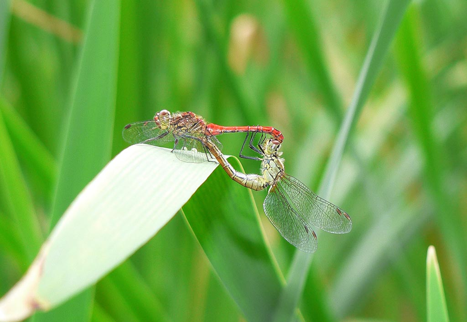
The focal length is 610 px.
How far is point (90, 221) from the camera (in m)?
0.11
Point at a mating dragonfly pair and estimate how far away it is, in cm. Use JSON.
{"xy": [283, 186], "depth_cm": 19.5}
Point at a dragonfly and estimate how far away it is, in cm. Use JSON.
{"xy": [188, 134], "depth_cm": 17.5}
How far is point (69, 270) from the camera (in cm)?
10.3
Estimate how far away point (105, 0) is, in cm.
13.8
